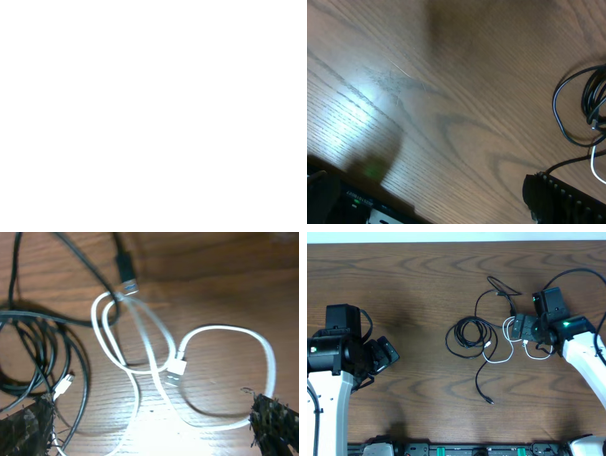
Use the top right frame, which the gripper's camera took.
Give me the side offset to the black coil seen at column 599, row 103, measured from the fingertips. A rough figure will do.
right 25 centimetres
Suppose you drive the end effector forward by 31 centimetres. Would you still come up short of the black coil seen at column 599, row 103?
nope
